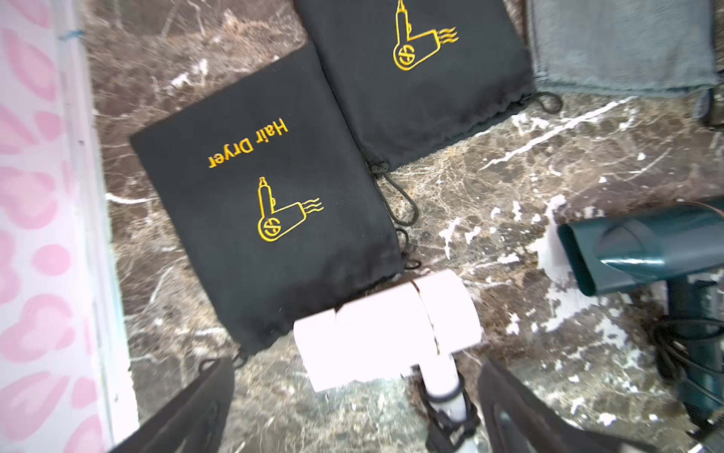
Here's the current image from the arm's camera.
1. Compute the lateral displacement of the black pouch seen at column 252, row 162 from the center of the fingertips. Answer in mm. Leave out the unit. Positive means right.
-107
2. Which way, and how far, should the hand shift sideways to be centered on the dark teal hair dryer seen at column 645, row 247, in mm? Leave out the unit. Positive means right.
260
3. Along the approach axis only, how far from the fingertips to the black pouch seen at column 252, row 162, in mm? Leave out the unit.
206
